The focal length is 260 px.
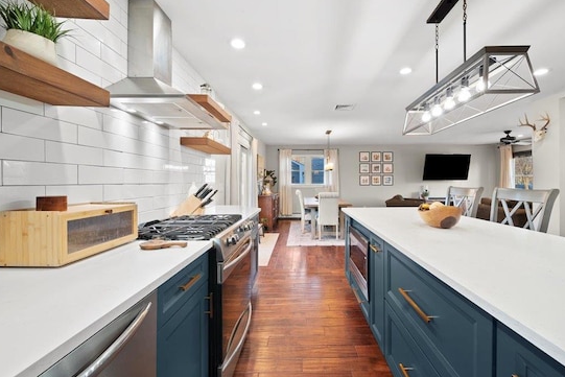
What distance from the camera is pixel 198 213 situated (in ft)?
7.04

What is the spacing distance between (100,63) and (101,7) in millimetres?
459

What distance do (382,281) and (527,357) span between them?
98 centimetres

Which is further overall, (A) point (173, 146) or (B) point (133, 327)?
(A) point (173, 146)

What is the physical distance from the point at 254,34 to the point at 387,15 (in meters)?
1.03

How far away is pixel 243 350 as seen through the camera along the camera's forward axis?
182cm

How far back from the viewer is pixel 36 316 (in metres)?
0.61

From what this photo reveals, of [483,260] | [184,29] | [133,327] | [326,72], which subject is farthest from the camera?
[326,72]

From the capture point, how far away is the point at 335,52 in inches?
90.8

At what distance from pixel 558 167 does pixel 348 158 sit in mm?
5312

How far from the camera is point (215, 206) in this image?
3045 mm

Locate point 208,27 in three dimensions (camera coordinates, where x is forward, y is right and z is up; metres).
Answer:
(2.00, -0.55, 1.23)

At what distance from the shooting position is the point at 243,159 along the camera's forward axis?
5.51 meters

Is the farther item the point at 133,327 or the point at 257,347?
the point at 257,347

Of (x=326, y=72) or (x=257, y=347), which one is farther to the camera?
(x=326, y=72)

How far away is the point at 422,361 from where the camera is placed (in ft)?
3.25

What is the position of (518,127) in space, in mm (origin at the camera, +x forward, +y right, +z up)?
(5235, 5241, 1342)

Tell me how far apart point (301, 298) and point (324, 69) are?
2.35 meters

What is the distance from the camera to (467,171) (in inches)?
306

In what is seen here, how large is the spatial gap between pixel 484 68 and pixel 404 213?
1.28 meters

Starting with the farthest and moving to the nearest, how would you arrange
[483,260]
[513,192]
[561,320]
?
1. [513,192]
2. [483,260]
3. [561,320]

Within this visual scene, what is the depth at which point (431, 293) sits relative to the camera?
914 millimetres

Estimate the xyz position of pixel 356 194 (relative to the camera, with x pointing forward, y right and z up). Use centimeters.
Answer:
(825, 248, -20)
